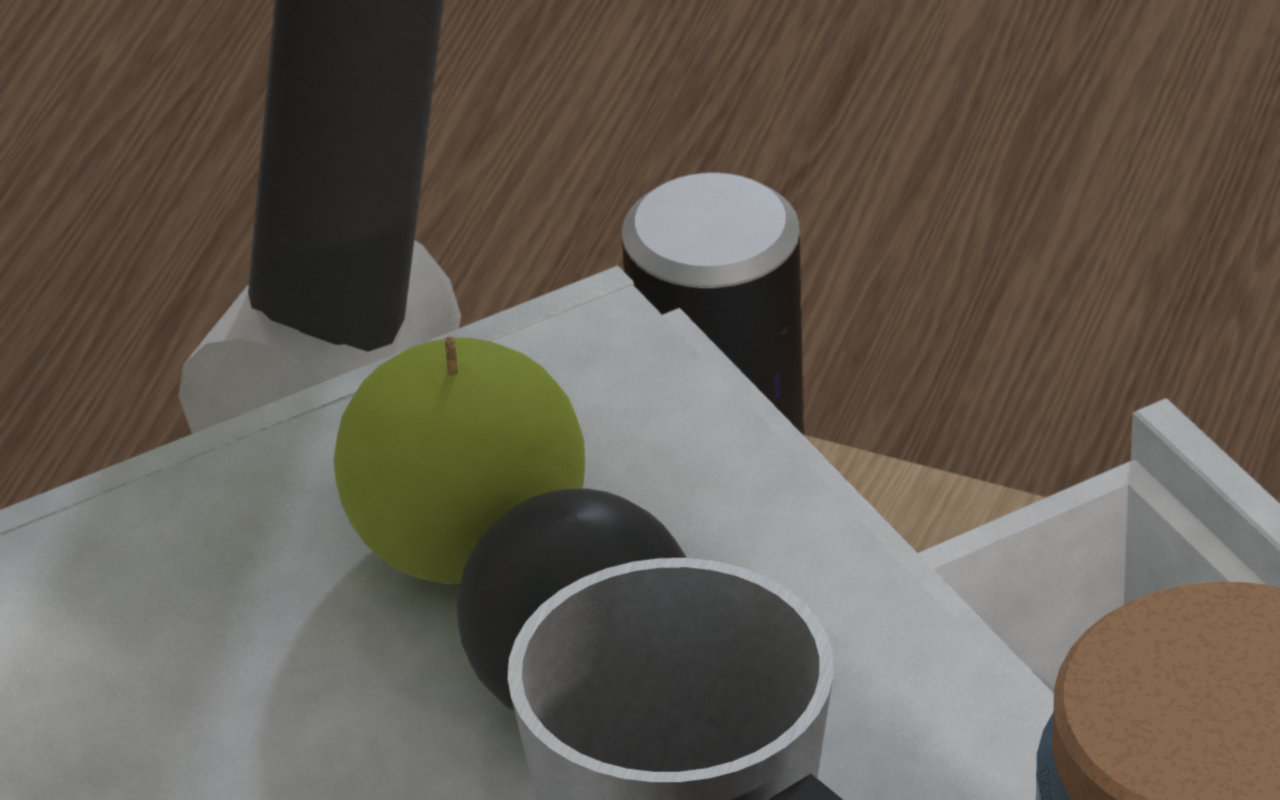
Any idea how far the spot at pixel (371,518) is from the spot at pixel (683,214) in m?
0.30 m

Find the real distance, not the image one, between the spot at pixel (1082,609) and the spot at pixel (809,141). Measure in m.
1.32 m

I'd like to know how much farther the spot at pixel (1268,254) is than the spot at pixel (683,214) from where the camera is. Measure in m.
1.21 m

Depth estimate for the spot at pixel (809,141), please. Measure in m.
2.74 m

